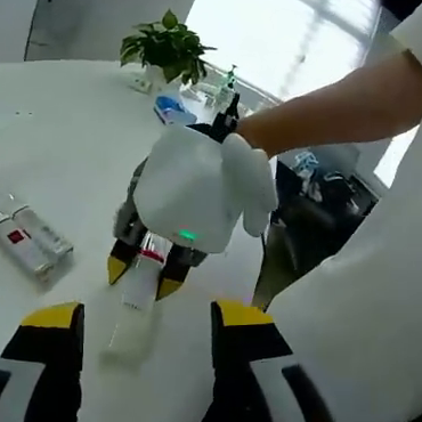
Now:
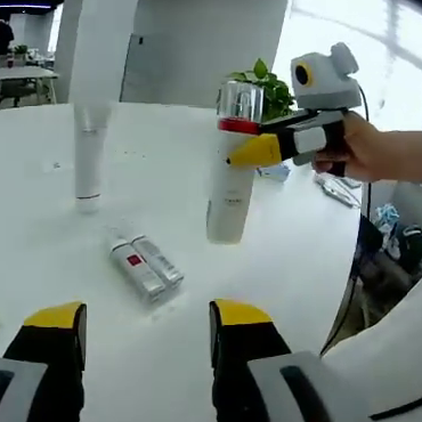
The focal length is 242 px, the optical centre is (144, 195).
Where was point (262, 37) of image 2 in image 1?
out of view
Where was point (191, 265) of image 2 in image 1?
[80, 231]
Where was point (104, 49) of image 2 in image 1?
[10, 10]
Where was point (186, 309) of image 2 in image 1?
[80, 286]
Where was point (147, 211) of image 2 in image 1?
[35, 176]
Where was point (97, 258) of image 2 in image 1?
out of view
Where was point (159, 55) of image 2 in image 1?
[67, 12]
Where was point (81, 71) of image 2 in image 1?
out of view
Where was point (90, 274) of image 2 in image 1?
out of view
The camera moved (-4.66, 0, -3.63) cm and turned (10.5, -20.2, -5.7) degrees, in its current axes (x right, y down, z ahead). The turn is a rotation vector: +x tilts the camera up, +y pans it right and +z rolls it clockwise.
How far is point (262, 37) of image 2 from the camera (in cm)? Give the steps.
Same point in image 1: out of view, so can't triangulate
Depth ≈ 190.0 cm
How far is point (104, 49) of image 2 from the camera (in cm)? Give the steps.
Same point in image 1: (10, 10)
Lens distortion: too large to triangulate
Depth ≈ 237.0 cm
